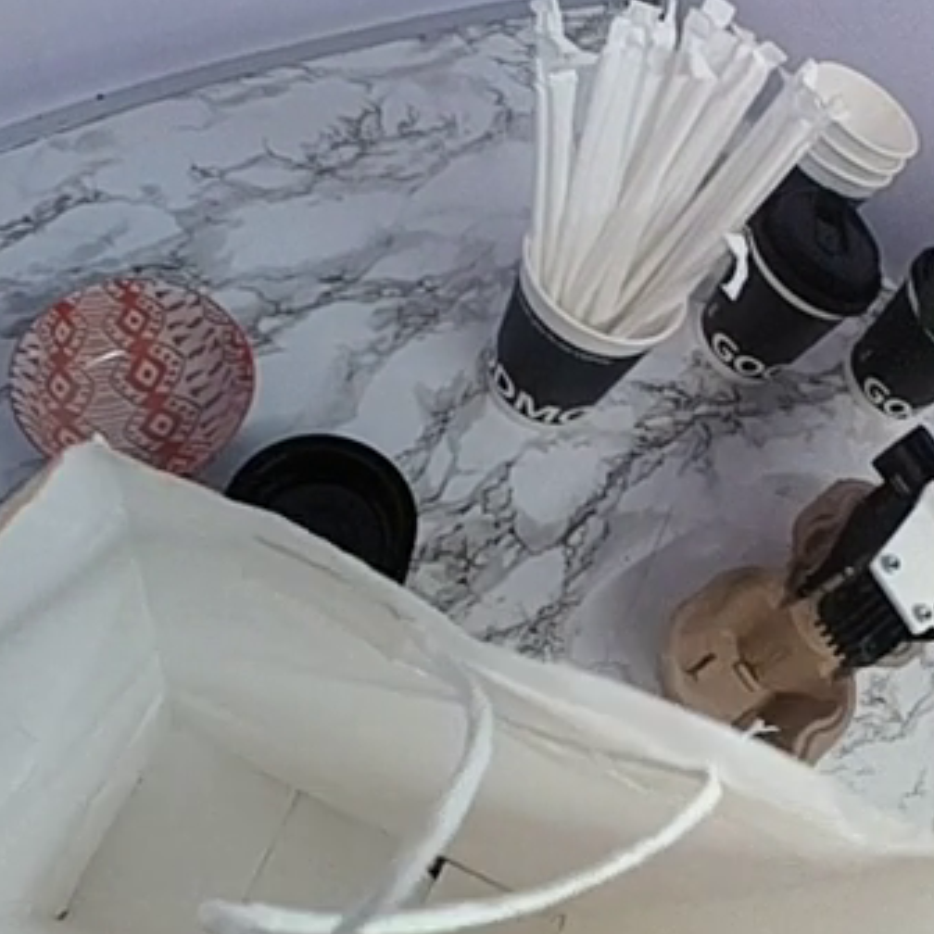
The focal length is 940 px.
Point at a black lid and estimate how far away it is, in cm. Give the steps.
Location: (343, 490)
Edge pixels: (260, 453), (414, 530)
Size in the image = √((414 − 260)² + (530 − 453)²) = 172 px
True size ≈ 8.1 cm
Distance = focal length × true size ÷ size in the image = 940 × 8.1 ÷ 172 = 44.3 cm
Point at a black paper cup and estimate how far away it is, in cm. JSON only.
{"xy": [554, 365], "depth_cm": 46.3}
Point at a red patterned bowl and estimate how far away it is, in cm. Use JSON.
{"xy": [134, 362], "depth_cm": 48.0}
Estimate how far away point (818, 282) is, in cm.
47.1
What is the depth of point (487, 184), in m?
0.607
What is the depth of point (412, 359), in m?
0.532
